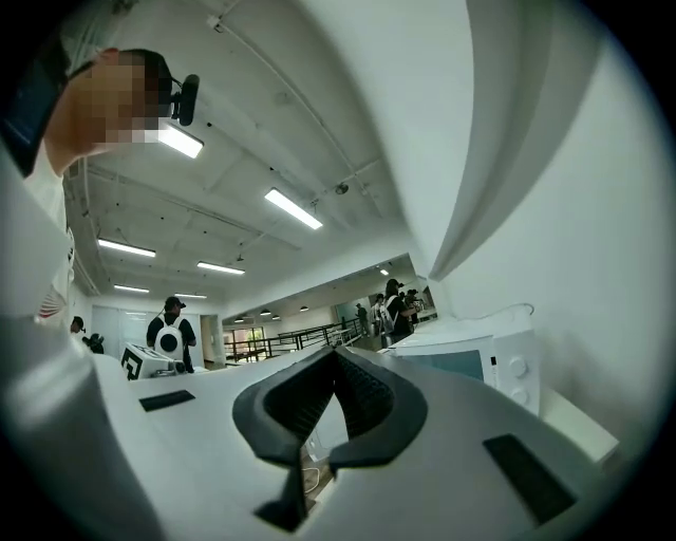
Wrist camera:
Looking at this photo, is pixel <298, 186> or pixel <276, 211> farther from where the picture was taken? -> Pixel <276, 211>
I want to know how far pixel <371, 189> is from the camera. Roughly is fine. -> 8 ft
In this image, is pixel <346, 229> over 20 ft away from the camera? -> No
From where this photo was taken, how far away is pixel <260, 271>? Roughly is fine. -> 17 ft
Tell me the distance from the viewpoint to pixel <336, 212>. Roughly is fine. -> 10 ft
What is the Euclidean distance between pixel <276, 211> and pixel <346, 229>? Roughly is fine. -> 6 ft
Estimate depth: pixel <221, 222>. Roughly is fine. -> 10 ft
